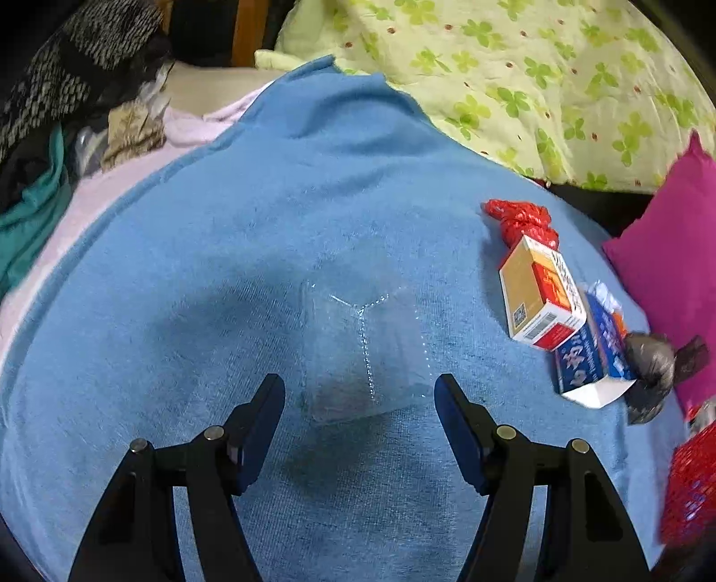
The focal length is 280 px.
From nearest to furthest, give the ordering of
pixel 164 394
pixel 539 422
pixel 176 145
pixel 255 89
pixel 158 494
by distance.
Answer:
1. pixel 158 494
2. pixel 164 394
3. pixel 539 422
4. pixel 176 145
5. pixel 255 89

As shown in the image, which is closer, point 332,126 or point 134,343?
point 134,343

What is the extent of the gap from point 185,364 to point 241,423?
75 mm

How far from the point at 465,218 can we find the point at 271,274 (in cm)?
20.7

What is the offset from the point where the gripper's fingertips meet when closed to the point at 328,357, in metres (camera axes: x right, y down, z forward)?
(-0.016, -0.007, 0.018)

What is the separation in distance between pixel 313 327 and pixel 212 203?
0.15 m

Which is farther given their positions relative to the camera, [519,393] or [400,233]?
[400,233]

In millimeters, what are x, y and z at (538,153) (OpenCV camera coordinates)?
(485, -410, 530)

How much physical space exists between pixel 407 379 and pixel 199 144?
0.41m

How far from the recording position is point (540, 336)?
0.17 meters

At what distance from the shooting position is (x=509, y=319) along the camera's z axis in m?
0.19

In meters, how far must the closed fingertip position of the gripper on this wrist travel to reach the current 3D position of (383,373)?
0.02

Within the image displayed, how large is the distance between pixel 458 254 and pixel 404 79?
0.54 m

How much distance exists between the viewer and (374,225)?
0.22m

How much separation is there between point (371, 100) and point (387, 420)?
44.3cm

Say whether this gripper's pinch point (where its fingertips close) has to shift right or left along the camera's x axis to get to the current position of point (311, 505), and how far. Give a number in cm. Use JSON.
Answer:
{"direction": "left", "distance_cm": 2.1}

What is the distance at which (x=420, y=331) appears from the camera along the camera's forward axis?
0.17m

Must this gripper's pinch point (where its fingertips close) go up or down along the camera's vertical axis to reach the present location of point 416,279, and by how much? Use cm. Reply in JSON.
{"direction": "up", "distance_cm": 5.5}

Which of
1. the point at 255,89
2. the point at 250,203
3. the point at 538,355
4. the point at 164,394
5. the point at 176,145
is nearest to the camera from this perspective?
the point at 164,394

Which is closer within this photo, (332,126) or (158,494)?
(158,494)

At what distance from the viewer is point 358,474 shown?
4.53 inches

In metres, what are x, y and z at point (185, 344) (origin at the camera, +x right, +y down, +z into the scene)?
(-0.098, 0.021, 0.134)

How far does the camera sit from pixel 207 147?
27.6cm

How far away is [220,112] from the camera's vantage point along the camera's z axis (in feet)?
1.08

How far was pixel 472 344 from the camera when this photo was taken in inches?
6.76

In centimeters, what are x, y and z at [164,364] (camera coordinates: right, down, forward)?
(-10.8, 3.2, 12.4)

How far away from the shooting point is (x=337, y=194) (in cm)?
24.1
